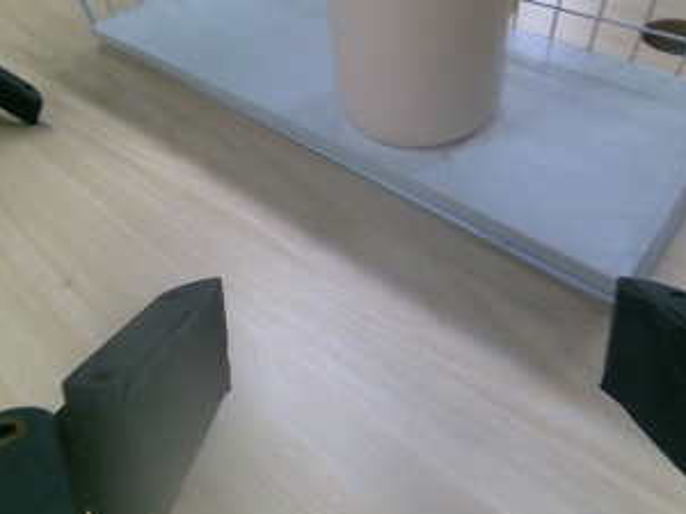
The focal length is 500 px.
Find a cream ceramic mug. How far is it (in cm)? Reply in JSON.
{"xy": [417, 49], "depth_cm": 20.2}
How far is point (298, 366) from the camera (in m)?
0.20
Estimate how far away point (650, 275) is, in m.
0.21
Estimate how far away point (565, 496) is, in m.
0.16
